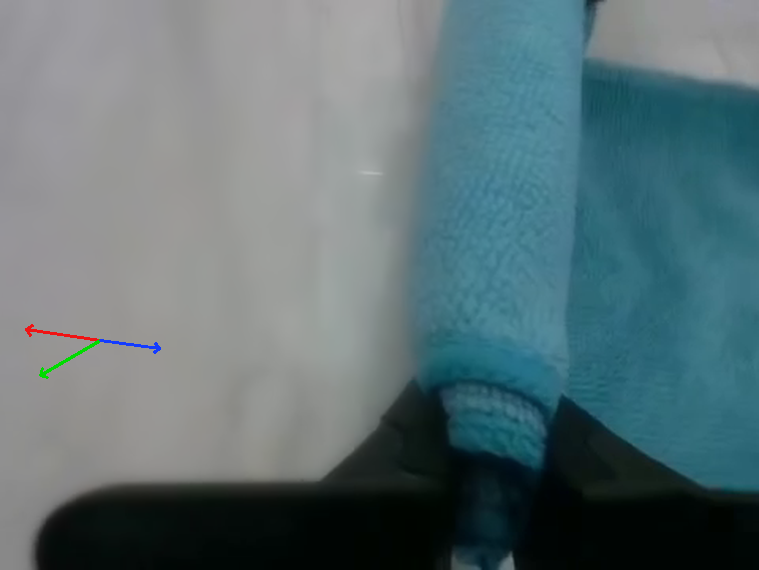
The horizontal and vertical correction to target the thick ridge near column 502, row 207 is 0.001 m right and 0.038 m up.
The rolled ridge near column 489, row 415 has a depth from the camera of 0.070 m.
